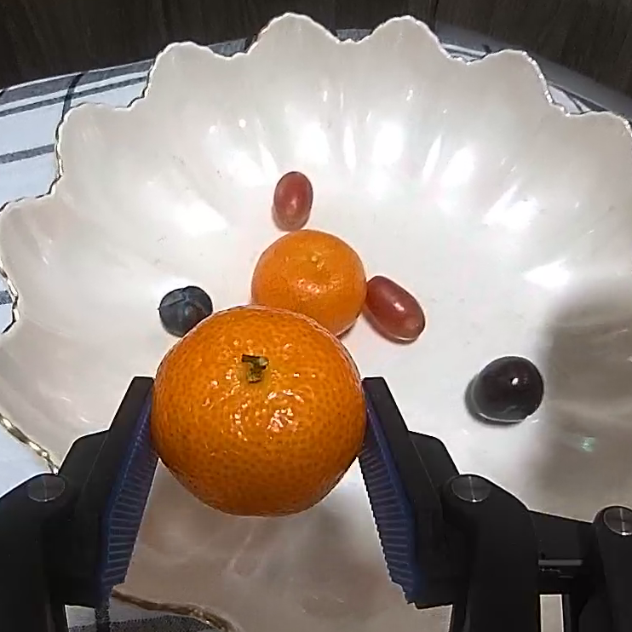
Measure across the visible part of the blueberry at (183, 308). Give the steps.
Real span: about 2.2 cm
Endpoints: (163, 325), (204, 291)
Span in the image = sqrt((204 - 163)^2 + (325 - 291)^2) = 53 px
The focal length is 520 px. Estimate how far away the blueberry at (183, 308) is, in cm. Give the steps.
Depth = focal length * real span / span in the image = 520 * 2.2 / 53 = 21.6 cm
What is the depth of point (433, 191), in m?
0.261
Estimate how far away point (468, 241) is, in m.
0.245
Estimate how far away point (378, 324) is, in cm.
21.1
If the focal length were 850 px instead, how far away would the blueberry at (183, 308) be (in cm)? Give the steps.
Depth = focal length * real span / span in the image = 850 * 2.2 / 53 = 35.3 cm
